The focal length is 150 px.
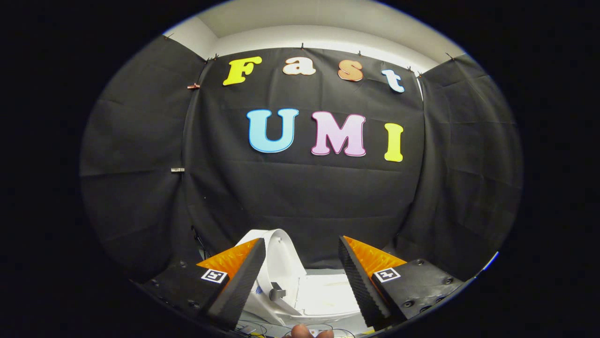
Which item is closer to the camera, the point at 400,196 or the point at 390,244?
the point at 400,196

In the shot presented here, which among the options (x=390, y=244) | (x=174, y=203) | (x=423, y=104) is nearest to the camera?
(x=174, y=203)

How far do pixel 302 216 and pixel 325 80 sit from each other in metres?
1.059

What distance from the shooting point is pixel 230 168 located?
2.926 ft

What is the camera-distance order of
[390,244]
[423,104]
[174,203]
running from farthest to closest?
[390,244]
[423,104]
[174,203]

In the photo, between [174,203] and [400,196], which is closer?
[174,203]

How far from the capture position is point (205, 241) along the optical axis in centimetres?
96.5

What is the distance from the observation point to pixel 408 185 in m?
0.956

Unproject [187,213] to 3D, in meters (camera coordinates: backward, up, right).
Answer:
(-0.894, -0.339, -0.889)

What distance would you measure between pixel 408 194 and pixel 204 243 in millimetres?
1721

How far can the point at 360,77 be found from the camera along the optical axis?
0.858 meters

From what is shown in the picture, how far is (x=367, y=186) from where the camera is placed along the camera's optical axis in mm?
937

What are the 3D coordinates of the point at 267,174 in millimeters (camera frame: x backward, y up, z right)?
(-911, 2, -217)

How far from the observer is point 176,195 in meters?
0.801

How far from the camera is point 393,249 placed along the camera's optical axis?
105.0 cm

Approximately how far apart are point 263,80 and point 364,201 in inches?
46.42

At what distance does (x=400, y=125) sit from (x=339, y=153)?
54.8 cm

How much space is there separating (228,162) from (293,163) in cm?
41.9

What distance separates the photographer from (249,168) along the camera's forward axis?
902 millimetres

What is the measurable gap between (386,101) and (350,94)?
27.7cm

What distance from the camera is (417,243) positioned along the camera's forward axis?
0.847 metres

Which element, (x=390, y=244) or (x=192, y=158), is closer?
(x=192, y=158)

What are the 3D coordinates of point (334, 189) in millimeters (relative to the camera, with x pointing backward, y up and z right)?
(-931, -101, 192)
